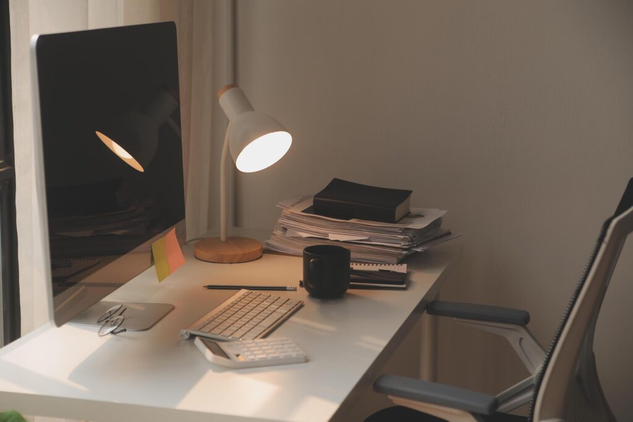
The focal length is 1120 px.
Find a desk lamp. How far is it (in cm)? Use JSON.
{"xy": [247, 157], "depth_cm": 225.9}
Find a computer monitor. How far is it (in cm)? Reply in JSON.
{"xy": [105, 164], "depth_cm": 180.3}
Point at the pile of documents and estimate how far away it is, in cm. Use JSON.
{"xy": [356, 233], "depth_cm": 229.0}
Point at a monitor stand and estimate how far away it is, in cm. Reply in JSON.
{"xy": [131, 315], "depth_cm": 194.6}
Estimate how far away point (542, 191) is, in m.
2.581
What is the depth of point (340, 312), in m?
1.996
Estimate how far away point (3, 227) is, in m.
2.114
